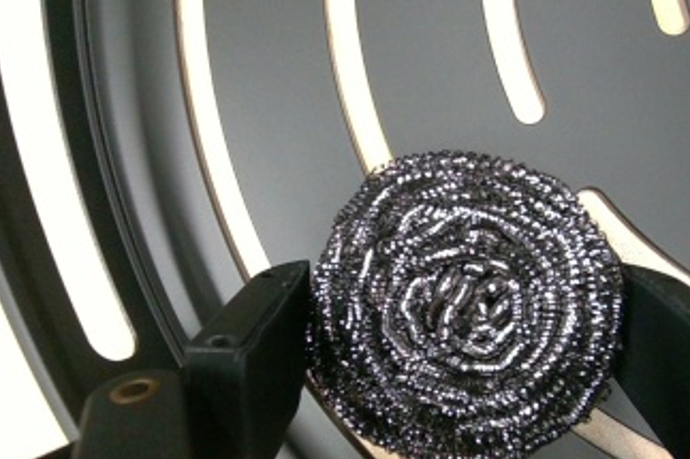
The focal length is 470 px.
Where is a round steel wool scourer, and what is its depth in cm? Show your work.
Pixel: (462, 346)
Opposite edges: (314, 297), (619, 324)
Span in pixels = sqrt((619 - 314)^2 + (324 - 297)^2) = 306 px
Real span: about 5.5 cm
Distance from the camera = focal length * real span / span in pixels = 470 * 5.5 / 306 = 8.4 cm
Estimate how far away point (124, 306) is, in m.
0.126
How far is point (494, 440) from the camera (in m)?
0.082
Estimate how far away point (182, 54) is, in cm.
12.4
